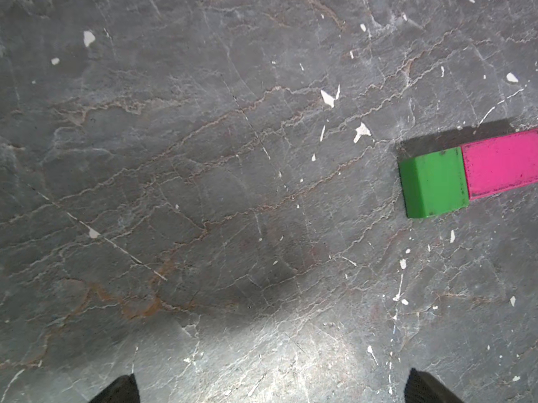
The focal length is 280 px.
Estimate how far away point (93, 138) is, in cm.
12.2
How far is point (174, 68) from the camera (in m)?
0.129
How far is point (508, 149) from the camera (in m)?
0.157
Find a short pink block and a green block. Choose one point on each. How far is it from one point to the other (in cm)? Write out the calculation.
Short pink block: pixel (506, 163), depth ≈ 15.6 cm
Green block: pixel (434, 175), depth ≈ 14.5 cm
Offset across the image ≈ 4.8 cm
Depth offset = 15.6 - 14.5 = 1.1 cm
Straight-line distance = √(offset across the image² + depth offset²) = √(4.8² + 1.1²) = 4.9 cm
